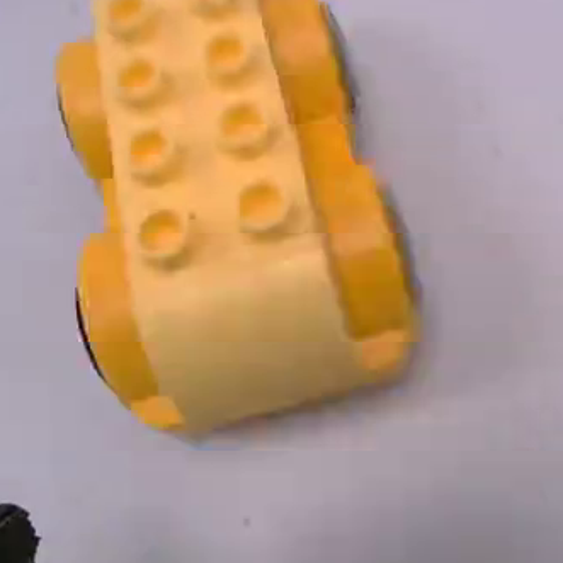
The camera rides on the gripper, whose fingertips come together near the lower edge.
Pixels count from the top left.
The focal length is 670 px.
What is the fingertip distance to the yellow plastic wheeled block @ column 230, row 204?
Options: 2.5 cm | 5.3 cm
5.3 cm
